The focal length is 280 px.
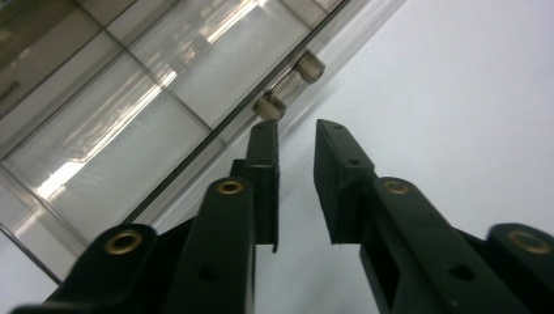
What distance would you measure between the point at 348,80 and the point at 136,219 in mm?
118

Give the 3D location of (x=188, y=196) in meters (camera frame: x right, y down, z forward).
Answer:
(-0.040, 0.018, 0.128)

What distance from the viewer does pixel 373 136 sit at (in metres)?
0.14

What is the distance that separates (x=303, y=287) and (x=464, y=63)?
0.450 feet

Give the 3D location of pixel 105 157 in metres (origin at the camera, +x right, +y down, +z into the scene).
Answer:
(-0.078, 0.000, 0.128)

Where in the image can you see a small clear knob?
(271, 105)

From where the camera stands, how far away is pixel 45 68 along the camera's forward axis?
0.13 metres

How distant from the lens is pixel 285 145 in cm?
13.4

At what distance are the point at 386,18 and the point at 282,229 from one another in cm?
11.9

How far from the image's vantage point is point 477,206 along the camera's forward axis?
13.4 centimetres

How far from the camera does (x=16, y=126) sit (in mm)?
128

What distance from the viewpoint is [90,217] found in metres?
0.12

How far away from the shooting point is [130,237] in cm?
6.3

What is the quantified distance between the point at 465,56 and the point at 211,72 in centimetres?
13.1

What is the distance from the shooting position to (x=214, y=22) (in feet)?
0.46

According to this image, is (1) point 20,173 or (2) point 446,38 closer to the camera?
(1) point 20,173
